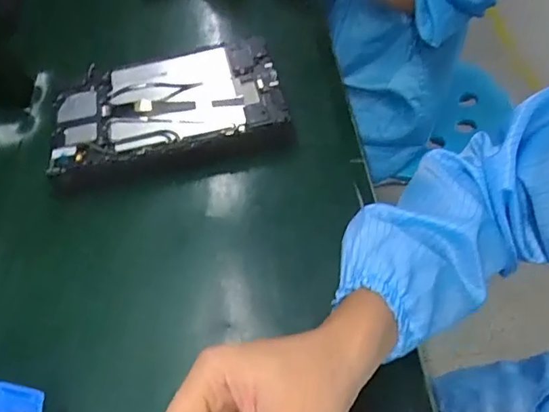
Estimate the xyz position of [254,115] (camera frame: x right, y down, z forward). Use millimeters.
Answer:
(-20, -89, 526)

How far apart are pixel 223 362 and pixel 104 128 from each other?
338 millimetres

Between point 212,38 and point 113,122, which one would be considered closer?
point 113,122

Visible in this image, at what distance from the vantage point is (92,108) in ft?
1.825

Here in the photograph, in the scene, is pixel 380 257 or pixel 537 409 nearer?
pixel 380 257

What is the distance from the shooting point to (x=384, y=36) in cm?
73.8

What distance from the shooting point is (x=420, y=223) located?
1.245 ft

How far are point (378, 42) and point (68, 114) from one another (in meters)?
0.431

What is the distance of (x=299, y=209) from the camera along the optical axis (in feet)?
1.625

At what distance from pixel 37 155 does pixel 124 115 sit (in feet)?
0.310

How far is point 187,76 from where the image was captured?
0.571 meters

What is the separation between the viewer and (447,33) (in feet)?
2.119

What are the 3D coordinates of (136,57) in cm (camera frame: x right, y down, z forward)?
(-20.9, -22.4, 80.3)

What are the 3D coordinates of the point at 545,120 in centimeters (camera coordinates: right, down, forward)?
(20.0, -6.3, 39.4)

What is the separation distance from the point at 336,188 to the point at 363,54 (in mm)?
347

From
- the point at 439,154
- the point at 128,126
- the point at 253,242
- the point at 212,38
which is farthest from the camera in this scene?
the point at 212,38

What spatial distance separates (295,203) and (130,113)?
0.643 feet

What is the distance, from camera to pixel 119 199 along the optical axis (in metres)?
0.501

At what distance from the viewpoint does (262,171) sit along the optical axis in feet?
1.668

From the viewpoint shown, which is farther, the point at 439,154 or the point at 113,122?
the point at 113,122

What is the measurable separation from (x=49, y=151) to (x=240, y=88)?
0.203m

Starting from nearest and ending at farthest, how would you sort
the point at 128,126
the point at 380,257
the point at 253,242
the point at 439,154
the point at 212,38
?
the point at 380,257 < the point at 439,154 < the point at 253,242 < the point at 128,126 < the point at 212,38

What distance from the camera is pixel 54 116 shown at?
0.562m
